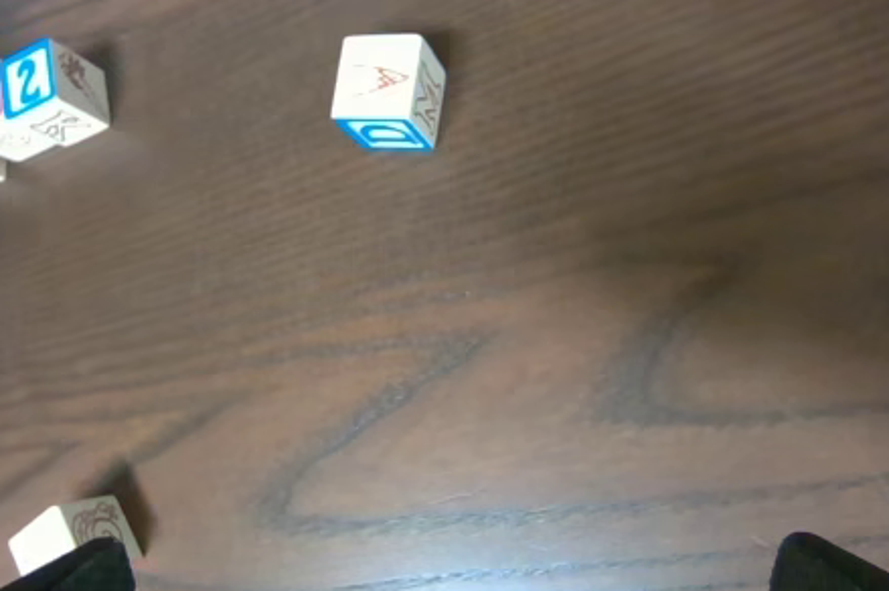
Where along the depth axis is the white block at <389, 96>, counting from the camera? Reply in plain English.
Its depth is about 0.223 meters.

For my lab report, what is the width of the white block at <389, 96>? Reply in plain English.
0.039 meters wide.

